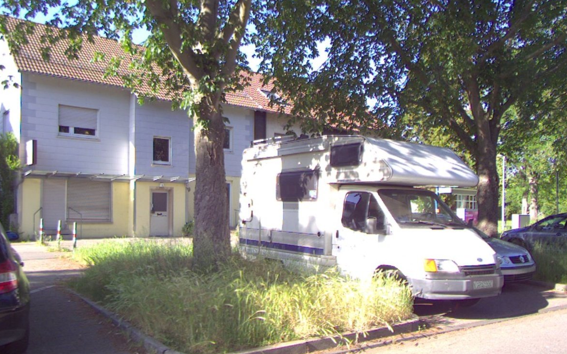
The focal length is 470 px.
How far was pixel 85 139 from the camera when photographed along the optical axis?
19.8m

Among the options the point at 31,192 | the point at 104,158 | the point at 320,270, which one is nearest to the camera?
the point at 320,270

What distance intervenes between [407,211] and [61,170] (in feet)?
46.8

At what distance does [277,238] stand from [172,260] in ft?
8.54

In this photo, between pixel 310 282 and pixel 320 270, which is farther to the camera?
pixel 320 270

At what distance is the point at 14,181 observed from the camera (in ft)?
58.5

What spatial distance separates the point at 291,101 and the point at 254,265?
535cm

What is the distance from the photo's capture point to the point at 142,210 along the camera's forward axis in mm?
20880

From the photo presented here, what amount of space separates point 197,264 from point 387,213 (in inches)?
120

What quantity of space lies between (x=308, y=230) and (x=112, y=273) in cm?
352

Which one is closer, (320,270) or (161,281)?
(161,281)

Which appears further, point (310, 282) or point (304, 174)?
point (304, 174)

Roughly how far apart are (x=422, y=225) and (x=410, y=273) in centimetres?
81

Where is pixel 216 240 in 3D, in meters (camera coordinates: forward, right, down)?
(7.65, -1.10, 1.00)

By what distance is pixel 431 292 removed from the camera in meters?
6.91

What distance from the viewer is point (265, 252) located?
9.56 metres

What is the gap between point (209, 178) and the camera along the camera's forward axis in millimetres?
7696

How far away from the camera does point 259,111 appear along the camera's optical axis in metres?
26.4

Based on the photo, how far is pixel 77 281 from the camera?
24.8 ft

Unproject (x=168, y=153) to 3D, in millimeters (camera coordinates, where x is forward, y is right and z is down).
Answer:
(22014, -5463, -1092)

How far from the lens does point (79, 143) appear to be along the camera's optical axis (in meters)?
19.6

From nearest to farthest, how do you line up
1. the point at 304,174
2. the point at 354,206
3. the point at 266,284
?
the point at 266,284 < the point at 354,206 < the point at 304,174

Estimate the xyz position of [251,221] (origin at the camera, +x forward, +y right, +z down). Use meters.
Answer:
(10.04, -0.69, 0.91)
